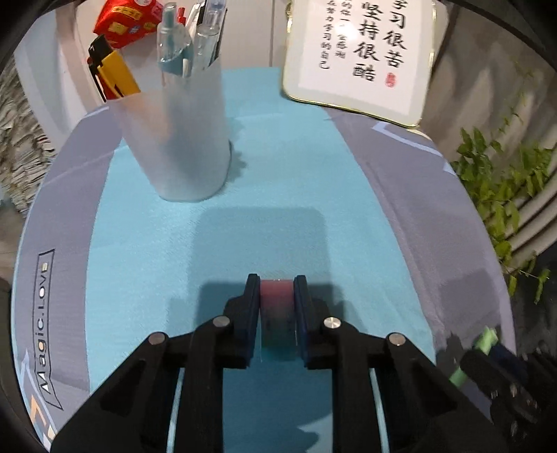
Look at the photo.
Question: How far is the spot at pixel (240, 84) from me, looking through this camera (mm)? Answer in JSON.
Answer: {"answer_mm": 253}

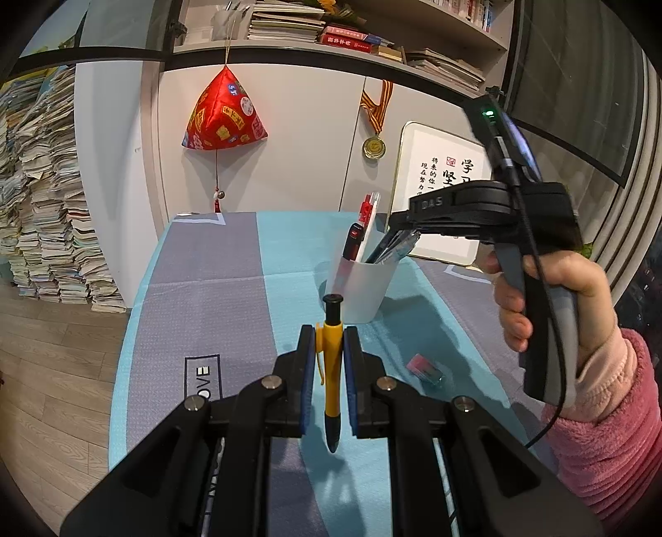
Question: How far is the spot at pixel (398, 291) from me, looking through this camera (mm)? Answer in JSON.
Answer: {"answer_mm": 356}

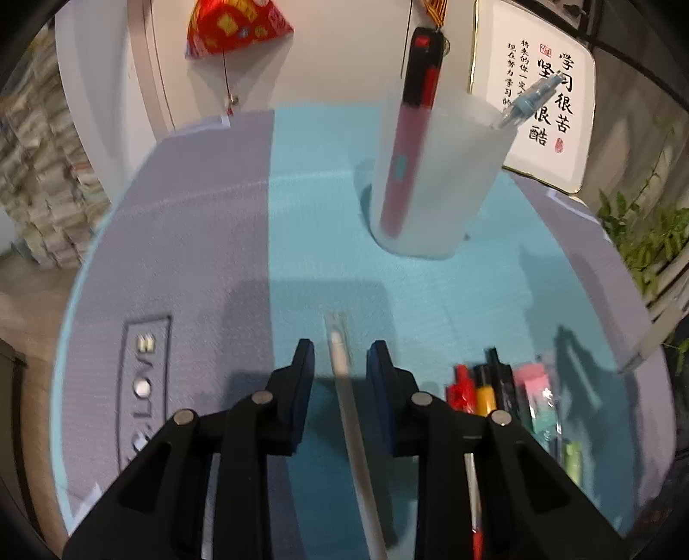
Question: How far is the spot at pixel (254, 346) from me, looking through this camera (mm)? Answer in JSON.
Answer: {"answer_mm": 126}

